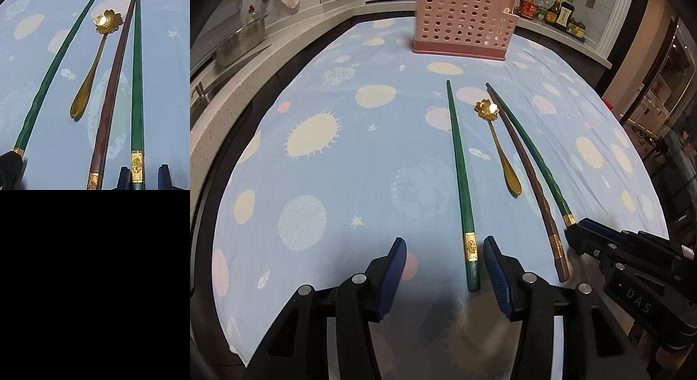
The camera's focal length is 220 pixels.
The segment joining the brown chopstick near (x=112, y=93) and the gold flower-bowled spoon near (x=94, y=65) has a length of 0.04 m.
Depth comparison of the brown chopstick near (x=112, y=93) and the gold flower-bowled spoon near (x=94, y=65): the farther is the gold flower-bowled spoon.
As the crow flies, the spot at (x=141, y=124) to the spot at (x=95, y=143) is 0.03 m.
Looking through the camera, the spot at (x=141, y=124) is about 0.14 m away.
